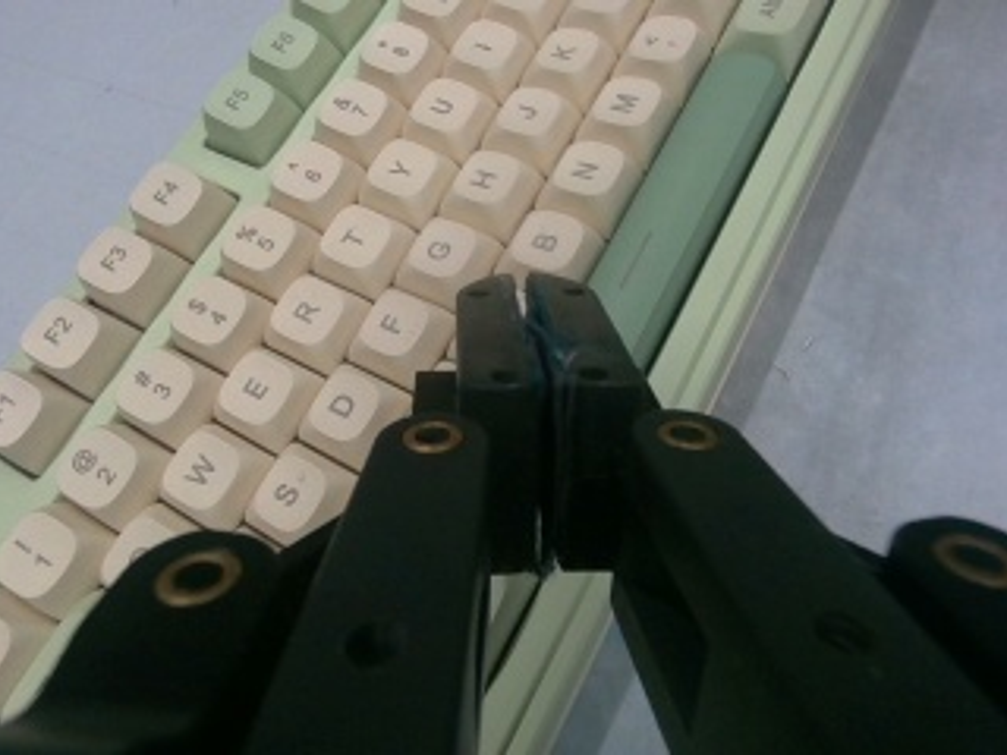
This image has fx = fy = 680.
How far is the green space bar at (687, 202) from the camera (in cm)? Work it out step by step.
Actual span: about 1.8 cm
Edge pixels: (644, 180), (723, 221)
Span in pixels = sqrt((723 - 644)^2 + (221 - 180)^2) = 89 px
Depth = focal length * actual span / span in pixels = 680 * 1.8 / 89 = 13.8 cm
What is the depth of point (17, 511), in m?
0.140
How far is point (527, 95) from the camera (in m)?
0.151
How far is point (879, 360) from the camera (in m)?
0.141
